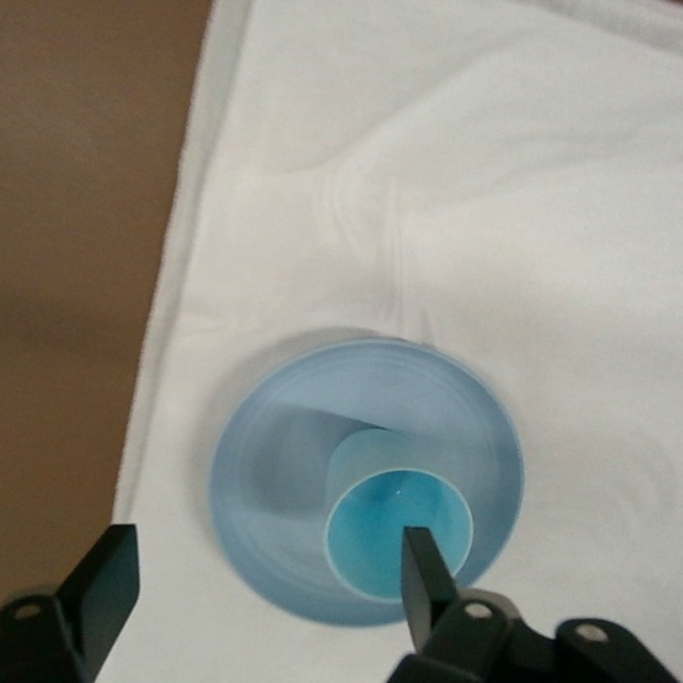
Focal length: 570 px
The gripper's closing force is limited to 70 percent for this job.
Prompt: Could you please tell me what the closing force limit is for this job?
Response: The closing force limit is 70 percent.

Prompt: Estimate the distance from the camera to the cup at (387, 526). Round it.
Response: about 14 inches

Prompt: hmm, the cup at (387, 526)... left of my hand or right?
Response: right

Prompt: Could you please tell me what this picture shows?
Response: It shows a light blue cup on a blue plate, resting on a white cloth, with black gripper fingers at the bottom edge.

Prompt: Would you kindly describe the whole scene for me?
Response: A white cloth covers most of the view, with a plain brown surface visible along the left side. A round blue plate lies on the cloth, and a light blue cup sits on it. Two black gripper fingers reach in from the bottom of the picture.

